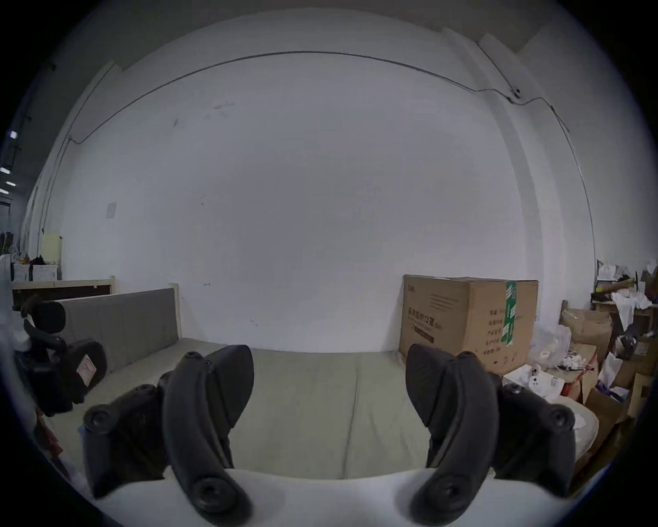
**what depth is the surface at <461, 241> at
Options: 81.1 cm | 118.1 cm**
118.1 cm

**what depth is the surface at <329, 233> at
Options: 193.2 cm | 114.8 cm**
114.8 cm

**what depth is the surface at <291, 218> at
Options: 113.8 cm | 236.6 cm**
113.8 cm

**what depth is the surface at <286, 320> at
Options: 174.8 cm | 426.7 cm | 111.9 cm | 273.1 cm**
111.9 cm

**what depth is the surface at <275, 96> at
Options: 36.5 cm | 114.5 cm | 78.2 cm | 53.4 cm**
114.5 cm

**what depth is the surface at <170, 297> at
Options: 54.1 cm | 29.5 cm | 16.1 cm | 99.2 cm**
99.2 cm

